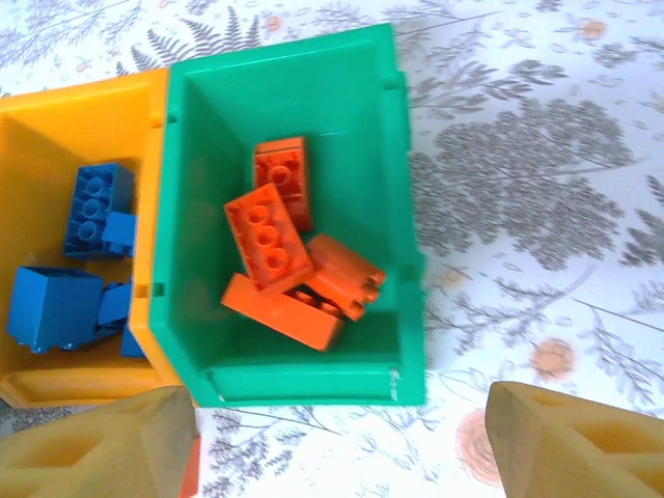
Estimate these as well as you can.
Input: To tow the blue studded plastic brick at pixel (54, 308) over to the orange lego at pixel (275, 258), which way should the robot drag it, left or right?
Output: right
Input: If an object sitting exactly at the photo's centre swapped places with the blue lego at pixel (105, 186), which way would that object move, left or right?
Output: left
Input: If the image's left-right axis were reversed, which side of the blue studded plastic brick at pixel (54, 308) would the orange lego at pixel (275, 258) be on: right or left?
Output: left
